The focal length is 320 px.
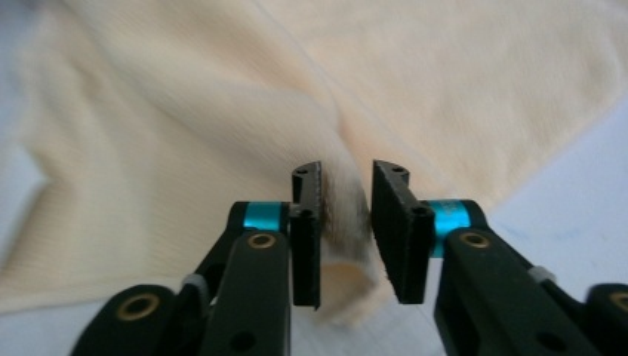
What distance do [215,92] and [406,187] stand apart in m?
0.116

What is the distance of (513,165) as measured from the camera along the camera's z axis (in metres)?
0.178

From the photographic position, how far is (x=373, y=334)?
141mm

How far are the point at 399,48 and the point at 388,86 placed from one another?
3.8 cm

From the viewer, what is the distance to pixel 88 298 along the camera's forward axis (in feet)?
0.498

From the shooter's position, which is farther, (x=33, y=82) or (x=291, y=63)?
(x=33, y=82)

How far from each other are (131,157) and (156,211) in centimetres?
4.1

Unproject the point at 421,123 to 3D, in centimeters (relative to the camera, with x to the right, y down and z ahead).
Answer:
(6.5, -3.2, 19.4)

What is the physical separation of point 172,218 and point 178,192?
0.051 ft

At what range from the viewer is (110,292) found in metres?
0.153

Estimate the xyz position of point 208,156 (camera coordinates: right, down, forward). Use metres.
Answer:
(-0.060, -0.012, 0.182)

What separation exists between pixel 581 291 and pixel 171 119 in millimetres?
229

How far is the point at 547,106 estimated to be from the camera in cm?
19.7

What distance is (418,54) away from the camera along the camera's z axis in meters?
0.222

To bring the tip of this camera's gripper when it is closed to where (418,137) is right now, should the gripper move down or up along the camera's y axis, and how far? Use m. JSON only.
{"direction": "up", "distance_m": 0.030}

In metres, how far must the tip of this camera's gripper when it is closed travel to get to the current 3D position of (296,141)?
0.044

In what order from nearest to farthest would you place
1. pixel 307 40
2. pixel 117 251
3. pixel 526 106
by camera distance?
pixel 117 251 < pixel 526 106 < pixel 307 40

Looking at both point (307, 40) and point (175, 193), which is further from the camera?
point (307, 40)

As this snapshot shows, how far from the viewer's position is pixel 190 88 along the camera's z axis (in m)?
0.167

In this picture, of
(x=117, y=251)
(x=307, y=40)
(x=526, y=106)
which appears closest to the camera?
(x=117, y=251)

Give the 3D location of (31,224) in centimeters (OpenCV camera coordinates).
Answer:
(-15.2, 2.5, 17.2)

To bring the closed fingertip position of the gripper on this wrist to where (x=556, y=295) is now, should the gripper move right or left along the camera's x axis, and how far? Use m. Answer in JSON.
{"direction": "right", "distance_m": 0.037}

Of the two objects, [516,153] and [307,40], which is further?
[307,40]

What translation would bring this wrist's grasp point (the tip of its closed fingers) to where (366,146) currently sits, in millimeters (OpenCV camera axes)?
(22, -25, 73)

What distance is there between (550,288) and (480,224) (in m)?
0.019

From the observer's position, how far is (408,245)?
0.078 metres

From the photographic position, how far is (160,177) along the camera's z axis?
0.182 meters
